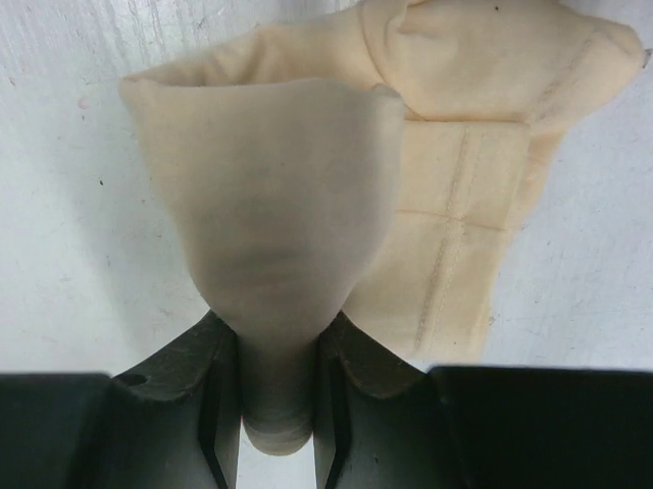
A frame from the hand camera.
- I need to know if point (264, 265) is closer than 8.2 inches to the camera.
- yes
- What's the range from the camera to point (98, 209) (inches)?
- 5.2 inches
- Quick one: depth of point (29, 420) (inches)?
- 1.2 inches
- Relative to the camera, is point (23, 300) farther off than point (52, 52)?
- yes
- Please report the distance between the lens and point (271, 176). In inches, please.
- 3.5 inches
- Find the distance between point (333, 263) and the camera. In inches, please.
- 4.0 inches
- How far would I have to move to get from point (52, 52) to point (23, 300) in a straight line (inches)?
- 3.4 inches
